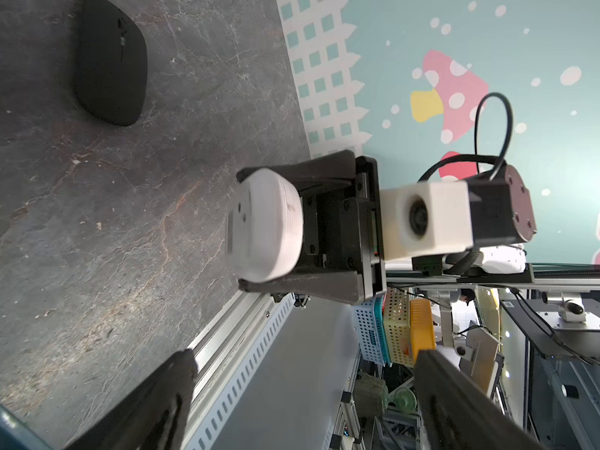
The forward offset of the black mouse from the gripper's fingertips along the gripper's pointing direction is 8.0 inches.
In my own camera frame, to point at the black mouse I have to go up.
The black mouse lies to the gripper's left.
